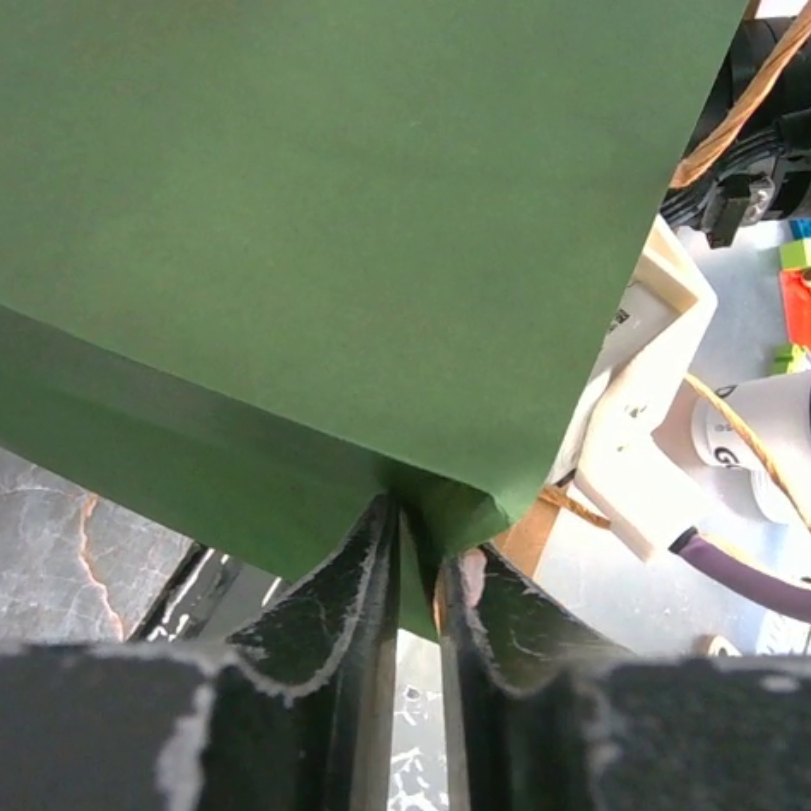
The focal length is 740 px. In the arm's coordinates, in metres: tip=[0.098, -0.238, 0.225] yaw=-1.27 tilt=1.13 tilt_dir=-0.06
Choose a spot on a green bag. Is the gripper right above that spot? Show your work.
Green bag: pixel (219, 240)
Going straight down, the gripper lands at: (118, 509)
Gap right in the picture ≈ -0.044 m, ignoring height (the point only appears right of the landing spot because of the viewpoint)
Gap up in the picture ≈ 0.045 m
Picture right, in the arm's axes = (cos(yaw), sin(yaw)) = (cos(-1.27), sin(-1.27)) = (0.296, -0.955)
Picture up, in the arm's axes = (-sin(yaw), cos(yaw)) = (0.955, 0.296)
Move = gap right · picture right + gap up · picture up = -0.044 · (0.296, -0.955) + 0.045 · (0.955, 0.296) = (0.030, 0.055) m
Goal = tip + move = (0.098, -0.238) + (0.030, 0.055) = (0.128, -0.183) m
Distance to move = √(0.030² + 0.055²) = 0.063 m
Lined up (within 0.02 m)? 0.063 ≥ 0.02, so no
